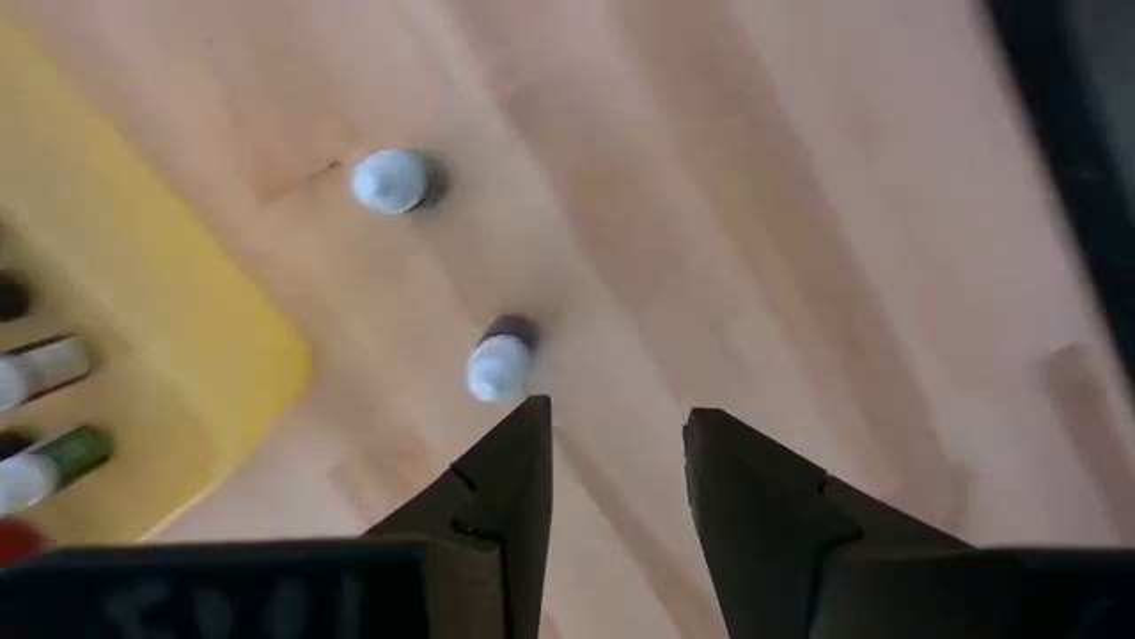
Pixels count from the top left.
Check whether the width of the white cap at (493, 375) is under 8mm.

No.

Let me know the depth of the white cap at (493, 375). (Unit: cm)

17.5

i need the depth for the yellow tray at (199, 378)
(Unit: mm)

218

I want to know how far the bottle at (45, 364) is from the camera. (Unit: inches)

7.8

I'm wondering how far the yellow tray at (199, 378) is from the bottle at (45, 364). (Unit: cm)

4.6

